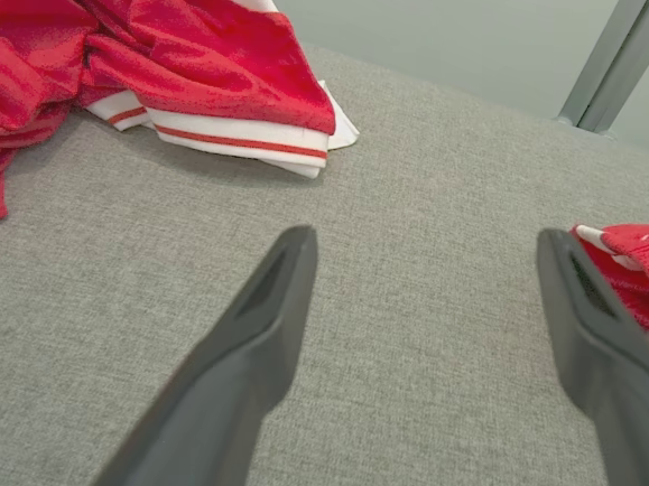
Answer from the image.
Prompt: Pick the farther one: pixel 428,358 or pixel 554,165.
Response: Pixel 554,165.

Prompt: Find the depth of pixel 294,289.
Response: About 92 millimetres.

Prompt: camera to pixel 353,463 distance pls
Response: About 193 millimetres.

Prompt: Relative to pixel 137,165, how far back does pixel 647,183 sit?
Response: About 88 millimetres.

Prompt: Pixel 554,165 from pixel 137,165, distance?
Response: About 258 millimetres.

